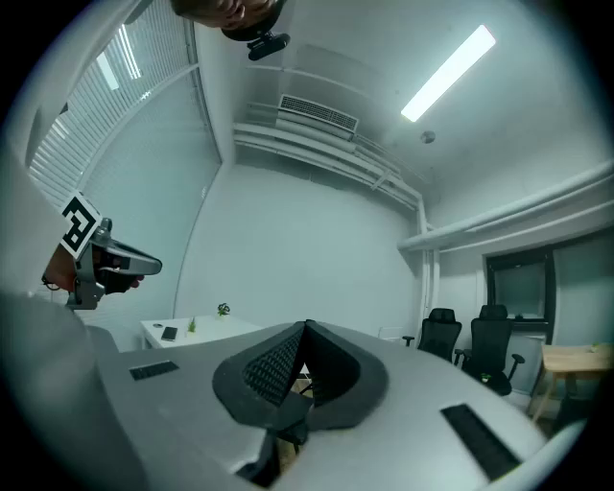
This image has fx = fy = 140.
[INFO] estimated depth of the spot at pixel 282,300 (meters): 1.6
[INFO] depth of the spot at pixel 416,303 (meters): 2.1
[INFO] estimated 3D distance, the spot at pixel 364,257 to the spot at pixel 360,237 (meters): 0.3
[INFO] the spot at pixel 364,257 camera distance (meters): 2.0
[INFO] the spot at pixel 260,204 vs the spot at pixel 360,237 nearer: spot at pixel 260,204
[INFO] distance from the spot at pixel 416,303 to the spot at pixel 318,186 (meters): 2.5
[INFO] measured distance the spot at pixel 260,204 to the spot at pixel 362,223 (meters): 1.5
[INFO] the spot at pixel 362,223 distance to camera (meters): 2.1
